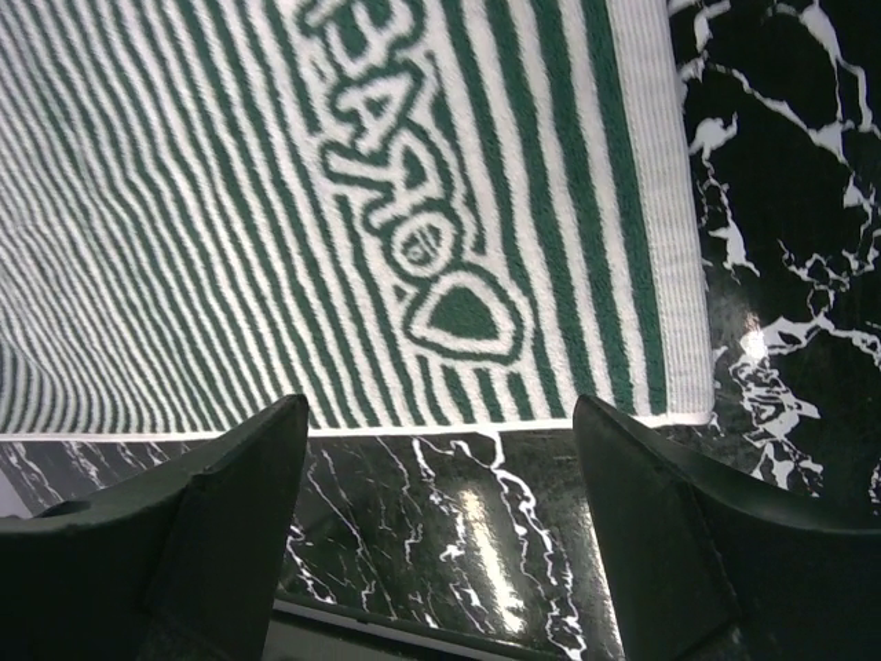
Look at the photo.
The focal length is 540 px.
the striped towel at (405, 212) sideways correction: left by 16 millimeters
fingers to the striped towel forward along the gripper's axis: 121 millimeters
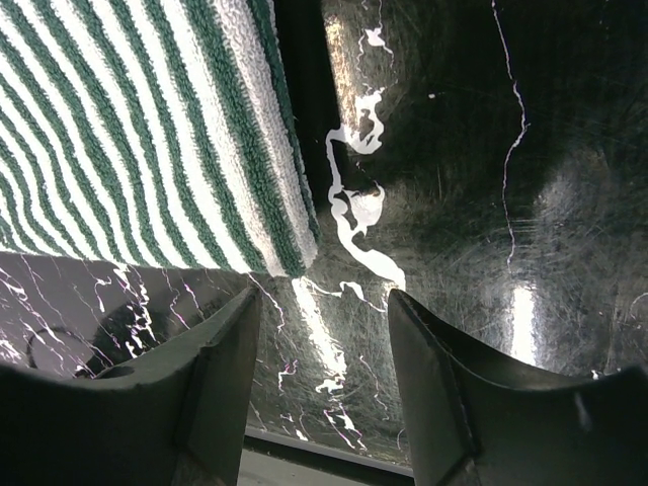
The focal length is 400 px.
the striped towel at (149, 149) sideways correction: left by 64 millimeters
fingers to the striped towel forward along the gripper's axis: 41 millimeters
